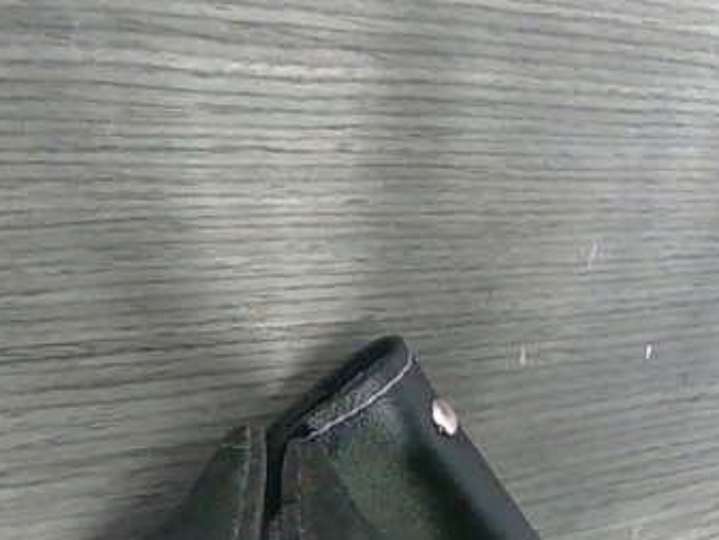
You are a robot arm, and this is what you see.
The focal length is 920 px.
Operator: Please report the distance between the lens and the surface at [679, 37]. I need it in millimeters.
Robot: 170 mm
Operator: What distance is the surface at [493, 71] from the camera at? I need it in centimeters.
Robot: 15.2 cm
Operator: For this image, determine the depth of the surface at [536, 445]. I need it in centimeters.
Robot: 19.1 cm
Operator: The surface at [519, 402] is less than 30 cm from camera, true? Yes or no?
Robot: Yes
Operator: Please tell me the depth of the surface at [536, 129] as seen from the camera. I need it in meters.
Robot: 0.161 m
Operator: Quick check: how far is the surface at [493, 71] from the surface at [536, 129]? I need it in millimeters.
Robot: 14 mm
